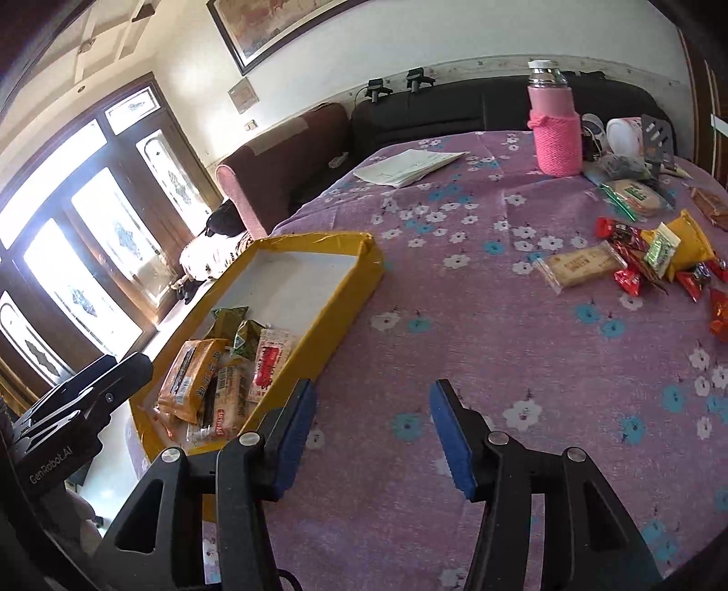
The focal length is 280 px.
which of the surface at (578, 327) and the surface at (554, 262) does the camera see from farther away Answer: surface at (554, 262)
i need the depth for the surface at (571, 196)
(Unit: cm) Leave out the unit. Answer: 27.4
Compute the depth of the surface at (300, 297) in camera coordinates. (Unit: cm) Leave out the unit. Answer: 32.4
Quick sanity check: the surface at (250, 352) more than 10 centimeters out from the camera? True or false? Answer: True
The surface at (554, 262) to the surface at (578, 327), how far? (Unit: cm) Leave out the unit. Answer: 6.9
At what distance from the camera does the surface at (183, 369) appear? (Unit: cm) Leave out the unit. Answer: 24.8
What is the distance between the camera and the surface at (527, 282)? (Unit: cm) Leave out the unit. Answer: 22.7
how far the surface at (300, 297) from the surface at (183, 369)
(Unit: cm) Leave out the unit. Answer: 16.3
